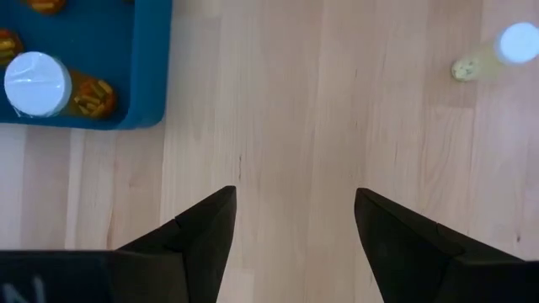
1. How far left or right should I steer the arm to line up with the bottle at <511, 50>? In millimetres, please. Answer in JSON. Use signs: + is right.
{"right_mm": 152}
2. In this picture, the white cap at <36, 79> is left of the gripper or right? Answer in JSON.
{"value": "left"}
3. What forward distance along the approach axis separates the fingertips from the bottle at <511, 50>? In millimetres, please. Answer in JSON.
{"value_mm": 100}
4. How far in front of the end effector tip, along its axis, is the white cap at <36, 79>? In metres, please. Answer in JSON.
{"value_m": 0.103}
